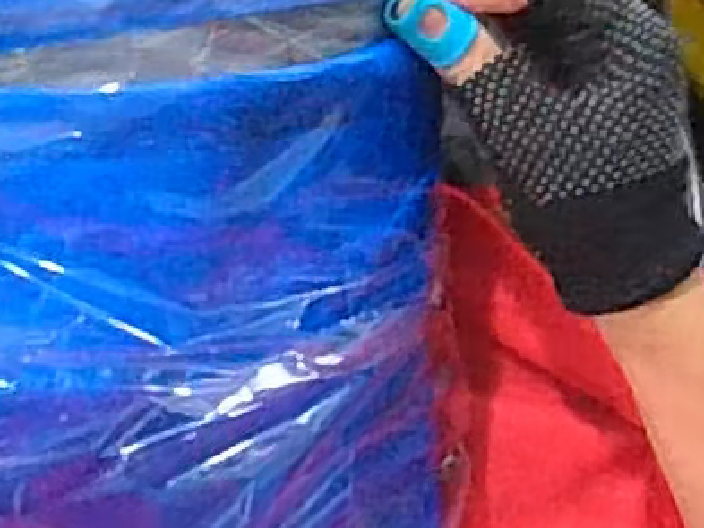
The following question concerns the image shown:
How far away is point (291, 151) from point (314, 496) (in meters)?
0.11

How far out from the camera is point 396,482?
0.40 m

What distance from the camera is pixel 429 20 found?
33.3cm

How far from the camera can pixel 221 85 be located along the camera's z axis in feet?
1.04

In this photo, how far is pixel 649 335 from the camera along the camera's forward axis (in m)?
0.36

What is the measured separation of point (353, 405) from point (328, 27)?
12.2 cm

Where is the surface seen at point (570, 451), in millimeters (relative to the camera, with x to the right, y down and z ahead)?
(84, 71, 442)

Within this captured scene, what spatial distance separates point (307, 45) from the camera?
1.063 ft

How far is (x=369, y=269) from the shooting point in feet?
1.18

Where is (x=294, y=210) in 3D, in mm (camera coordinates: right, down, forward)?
(-17, -16, 340)

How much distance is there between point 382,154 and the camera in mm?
350

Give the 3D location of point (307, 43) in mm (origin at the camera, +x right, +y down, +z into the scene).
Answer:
(-13, -64, 324)

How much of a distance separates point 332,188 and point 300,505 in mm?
99

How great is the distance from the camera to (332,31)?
0.33 meters

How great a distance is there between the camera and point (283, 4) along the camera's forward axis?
31.6 centimetres
